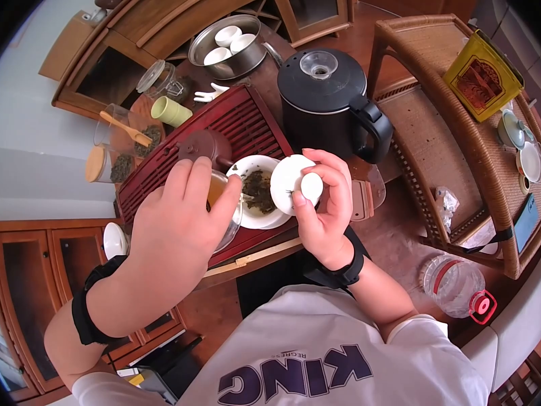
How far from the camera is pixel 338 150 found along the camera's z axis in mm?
298

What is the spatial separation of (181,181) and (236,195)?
0.177ft

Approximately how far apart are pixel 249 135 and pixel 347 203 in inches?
7.81

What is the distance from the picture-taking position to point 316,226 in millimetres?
222

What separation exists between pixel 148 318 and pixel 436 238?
3.013 ft

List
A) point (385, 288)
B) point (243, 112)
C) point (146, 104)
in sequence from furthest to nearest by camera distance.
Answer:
point (146, 104), point (243, 112), point (385, 288)

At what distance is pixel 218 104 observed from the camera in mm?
346

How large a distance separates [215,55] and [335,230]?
411 millimetres

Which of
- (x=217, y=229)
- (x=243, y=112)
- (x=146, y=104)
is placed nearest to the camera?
(x=217, y=229)

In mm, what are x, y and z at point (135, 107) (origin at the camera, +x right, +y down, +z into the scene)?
(-408, -300, 486)

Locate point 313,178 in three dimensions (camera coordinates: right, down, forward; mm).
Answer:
(43, -25, 206)

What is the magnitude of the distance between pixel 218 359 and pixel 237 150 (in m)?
0.328

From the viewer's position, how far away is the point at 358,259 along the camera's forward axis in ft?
0.869

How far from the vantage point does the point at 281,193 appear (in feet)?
0.700

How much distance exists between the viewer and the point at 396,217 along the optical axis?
0.829m

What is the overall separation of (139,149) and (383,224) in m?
0.969

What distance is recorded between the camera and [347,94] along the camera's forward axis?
193mm

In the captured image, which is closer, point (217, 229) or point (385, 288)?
point (217, 229)

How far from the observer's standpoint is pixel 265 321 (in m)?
0.319

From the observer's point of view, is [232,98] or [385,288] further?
[232,98]

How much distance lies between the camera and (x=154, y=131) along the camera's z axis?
0.438 meters

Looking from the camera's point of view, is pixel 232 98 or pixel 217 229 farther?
pixel 232 98

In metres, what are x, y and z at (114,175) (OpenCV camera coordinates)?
(-0.437, -0.088, 0.458)
